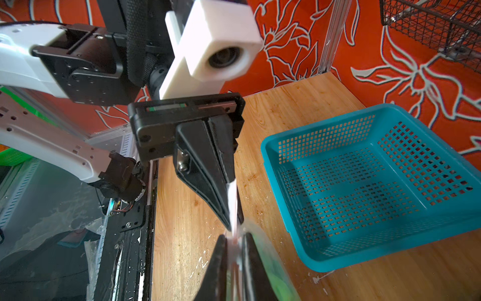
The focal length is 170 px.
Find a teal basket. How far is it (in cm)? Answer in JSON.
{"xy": [364, 181], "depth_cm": 42.3}
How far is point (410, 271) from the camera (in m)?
0.324
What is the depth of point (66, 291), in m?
0.394
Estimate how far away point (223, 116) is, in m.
0.138
